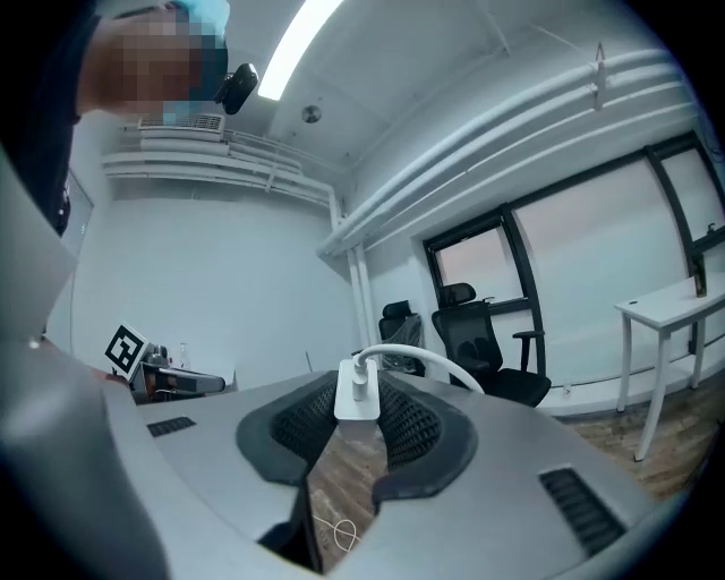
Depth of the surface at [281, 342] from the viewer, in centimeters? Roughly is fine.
176 centimeters
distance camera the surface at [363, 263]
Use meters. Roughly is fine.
2.12 meters
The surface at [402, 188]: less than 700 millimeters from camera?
No
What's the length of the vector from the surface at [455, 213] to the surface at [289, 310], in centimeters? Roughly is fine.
202 centimeters
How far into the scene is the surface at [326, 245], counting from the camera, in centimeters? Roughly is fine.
210 centimeters
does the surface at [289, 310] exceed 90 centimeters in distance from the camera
Yes
